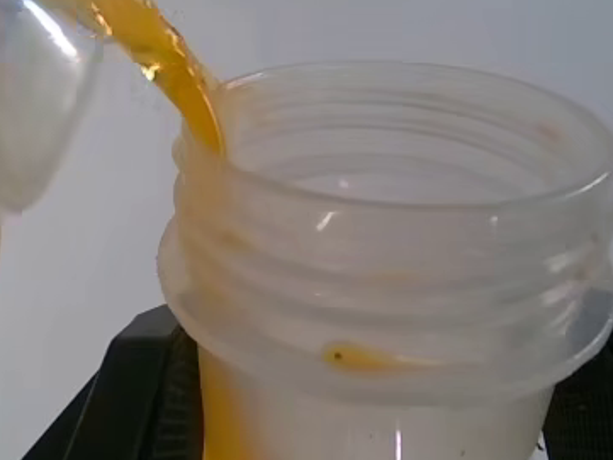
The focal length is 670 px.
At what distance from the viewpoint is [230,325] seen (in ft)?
0.244

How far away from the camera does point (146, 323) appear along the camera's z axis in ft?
0.266

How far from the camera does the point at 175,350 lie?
7.6cm

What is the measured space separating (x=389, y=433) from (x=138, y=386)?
2.8 centimetres

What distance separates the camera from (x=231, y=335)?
7.3 centimetres

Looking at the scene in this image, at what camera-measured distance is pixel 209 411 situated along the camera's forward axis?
7.9 cm

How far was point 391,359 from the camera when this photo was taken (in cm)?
7.1

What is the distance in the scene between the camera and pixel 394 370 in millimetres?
70

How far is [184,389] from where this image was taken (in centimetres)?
7.4

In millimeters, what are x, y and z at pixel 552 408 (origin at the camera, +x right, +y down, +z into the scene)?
(31, 22, 84)

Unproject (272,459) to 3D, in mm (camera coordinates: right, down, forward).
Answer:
(-4, 27, 79)

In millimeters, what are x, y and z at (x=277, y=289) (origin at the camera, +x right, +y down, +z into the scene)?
(-3, 7, 74)

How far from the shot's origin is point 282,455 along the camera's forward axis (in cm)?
7.8
